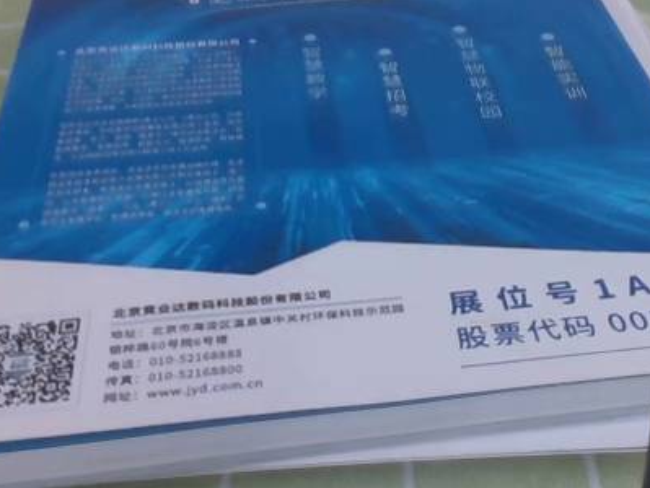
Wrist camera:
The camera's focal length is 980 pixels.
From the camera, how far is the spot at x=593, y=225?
It's roughly 27.4 cm from the lens.
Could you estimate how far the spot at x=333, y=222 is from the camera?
28.0 cm, roughly.
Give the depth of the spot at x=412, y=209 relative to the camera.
28.3 cm from the camera.
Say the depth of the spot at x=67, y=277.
Looks like 26.9 cm.
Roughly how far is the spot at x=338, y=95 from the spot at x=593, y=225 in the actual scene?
It comes to 9.9 cm.
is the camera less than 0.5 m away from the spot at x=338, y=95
Yes
